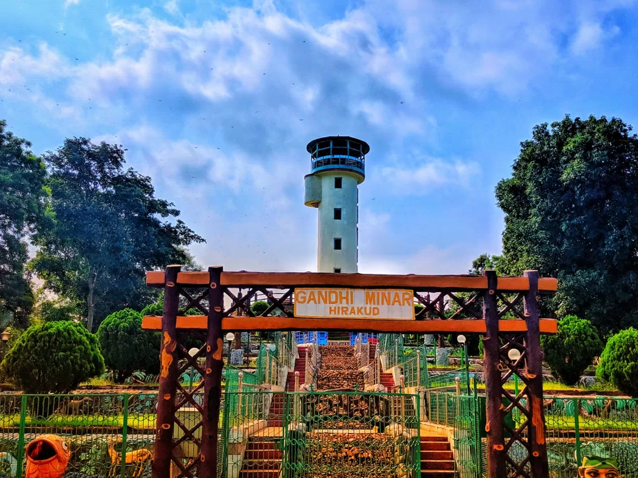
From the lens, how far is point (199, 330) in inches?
389

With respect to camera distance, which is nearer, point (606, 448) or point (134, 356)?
point (606, 448)

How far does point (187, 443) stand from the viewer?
454 inches

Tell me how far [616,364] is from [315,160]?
24.4 m

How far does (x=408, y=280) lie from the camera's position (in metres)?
9.81

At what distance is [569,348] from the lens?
76.4ft

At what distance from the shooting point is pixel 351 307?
384 inches

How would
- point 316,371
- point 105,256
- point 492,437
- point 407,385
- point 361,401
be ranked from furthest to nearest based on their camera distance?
point 105,256
point 316,371
point 407,385
point 361,401
point 492,437

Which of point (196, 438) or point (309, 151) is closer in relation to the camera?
point (196, 438)

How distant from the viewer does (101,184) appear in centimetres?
4188

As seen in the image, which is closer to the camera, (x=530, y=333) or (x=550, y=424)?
(x=530, y=333)

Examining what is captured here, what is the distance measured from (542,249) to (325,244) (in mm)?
13353

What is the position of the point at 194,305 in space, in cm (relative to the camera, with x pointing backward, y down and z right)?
(-994, 115, -215)

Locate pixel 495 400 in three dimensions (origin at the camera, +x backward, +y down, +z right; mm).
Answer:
(-9616, 2797, 3048)

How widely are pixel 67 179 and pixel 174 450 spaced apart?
114ft

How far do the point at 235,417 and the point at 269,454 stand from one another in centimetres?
121

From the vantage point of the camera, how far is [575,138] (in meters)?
31.0

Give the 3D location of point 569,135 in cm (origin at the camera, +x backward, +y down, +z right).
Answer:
(-3252, -600, 1461)

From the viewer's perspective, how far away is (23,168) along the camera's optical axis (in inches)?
1400

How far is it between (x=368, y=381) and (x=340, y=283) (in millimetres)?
13402

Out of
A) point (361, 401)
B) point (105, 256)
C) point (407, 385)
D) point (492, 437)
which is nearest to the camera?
point (492, 437)

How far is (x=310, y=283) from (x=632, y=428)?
25.3 feet

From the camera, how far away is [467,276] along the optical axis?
9.83 metres
